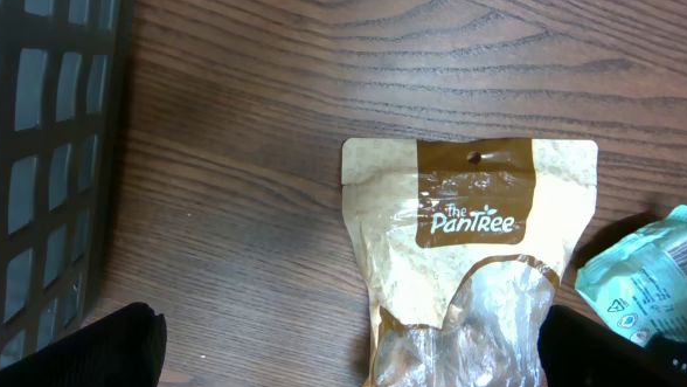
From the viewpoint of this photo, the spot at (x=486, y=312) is 23.8 centimetres away.
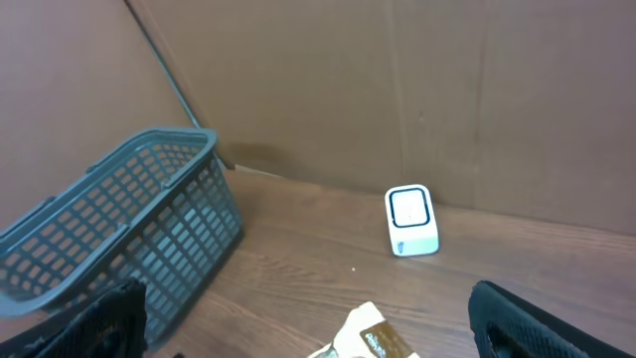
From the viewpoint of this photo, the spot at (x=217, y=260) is 72.5 centimetres away.
